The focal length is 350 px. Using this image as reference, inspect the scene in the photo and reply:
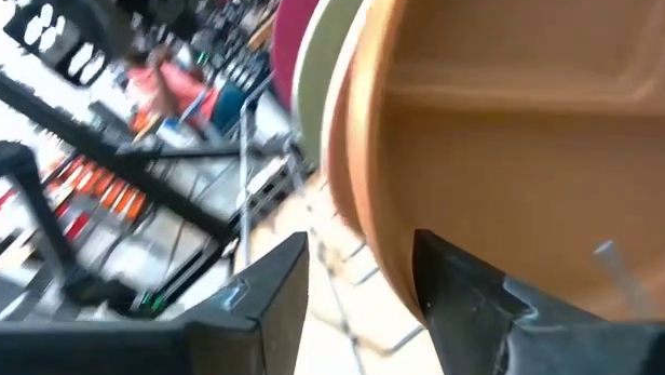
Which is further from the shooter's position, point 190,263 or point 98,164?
point 190,263

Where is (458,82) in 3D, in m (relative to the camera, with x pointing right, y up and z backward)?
(0.038, 0.031, -0.105)

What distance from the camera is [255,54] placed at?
6.499ft

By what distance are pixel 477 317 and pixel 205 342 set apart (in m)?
0.055

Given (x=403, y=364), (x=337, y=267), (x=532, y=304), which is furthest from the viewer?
(x=337, y=267)

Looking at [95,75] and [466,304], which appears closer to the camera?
[466,304]

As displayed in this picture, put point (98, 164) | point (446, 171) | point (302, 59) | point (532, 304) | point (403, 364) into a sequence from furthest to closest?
point (98, 164)
point (403, 364)
point (302, 59)
point (446, 171)
point (532, 304)

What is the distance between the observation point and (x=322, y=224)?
0.466 meters

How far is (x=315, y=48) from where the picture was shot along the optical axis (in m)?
0.195

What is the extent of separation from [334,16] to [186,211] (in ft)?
1.512

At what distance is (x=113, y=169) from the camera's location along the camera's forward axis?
50.4 centimetres

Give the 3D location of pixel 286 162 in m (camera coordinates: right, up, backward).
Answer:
(-0.083, 0.045, -0.631)

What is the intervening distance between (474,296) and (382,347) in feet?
0.786

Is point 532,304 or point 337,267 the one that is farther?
point 337,267

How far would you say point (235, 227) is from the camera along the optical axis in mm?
625

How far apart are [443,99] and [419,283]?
0.177 feet

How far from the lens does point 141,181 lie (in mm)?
523

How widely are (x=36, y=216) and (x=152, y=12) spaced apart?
1.694 feet

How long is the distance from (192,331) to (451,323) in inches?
2.53

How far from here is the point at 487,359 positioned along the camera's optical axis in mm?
67

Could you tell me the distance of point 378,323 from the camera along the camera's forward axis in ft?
0.991

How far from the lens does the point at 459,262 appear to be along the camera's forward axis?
8.0 centimetres

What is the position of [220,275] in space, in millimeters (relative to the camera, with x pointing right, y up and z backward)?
(-189, -148, -589)
